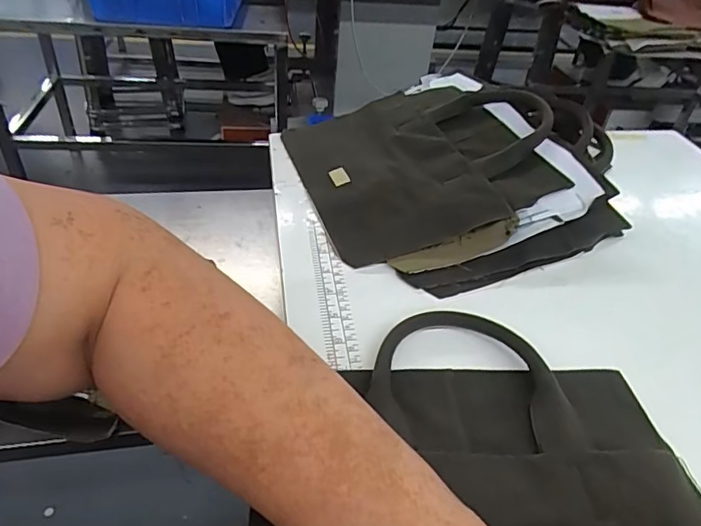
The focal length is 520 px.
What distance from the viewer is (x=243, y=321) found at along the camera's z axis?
0.815ft

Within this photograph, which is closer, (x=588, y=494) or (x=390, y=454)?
(x=390, y=454)

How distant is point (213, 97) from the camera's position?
211.2 centimetres

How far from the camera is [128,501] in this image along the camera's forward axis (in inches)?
39.25

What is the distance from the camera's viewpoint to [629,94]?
8.250 feet

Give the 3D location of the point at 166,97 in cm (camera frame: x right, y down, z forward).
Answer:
(-70.0, -63.2, 199.3)

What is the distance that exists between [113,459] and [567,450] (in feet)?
3.248

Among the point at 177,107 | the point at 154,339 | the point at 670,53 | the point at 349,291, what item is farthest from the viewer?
the point at 177,107

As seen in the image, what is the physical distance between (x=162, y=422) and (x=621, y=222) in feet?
1.369

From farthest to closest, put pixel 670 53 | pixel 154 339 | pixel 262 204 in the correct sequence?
pixel 670 53 → pixel 262 204 → pixel 154 339

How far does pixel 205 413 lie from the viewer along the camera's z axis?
0.753ft

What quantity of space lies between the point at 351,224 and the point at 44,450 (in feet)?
1.432

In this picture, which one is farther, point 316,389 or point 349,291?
point 349,291

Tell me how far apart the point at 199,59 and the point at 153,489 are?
205.2cm

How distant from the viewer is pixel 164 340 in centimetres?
23.1

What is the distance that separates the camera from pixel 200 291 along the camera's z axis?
24.8 cm

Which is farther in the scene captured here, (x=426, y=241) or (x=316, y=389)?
(x=426, y=241)

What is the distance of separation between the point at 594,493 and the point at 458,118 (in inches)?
15.83

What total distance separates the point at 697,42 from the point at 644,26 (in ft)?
0.510

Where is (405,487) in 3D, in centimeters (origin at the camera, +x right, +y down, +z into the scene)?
(2.4, 9.7, 22.5)

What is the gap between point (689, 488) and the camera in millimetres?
289

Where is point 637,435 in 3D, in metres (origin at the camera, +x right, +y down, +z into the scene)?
(0.173, 0.104, 0.314)

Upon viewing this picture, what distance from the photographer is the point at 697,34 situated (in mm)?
1580
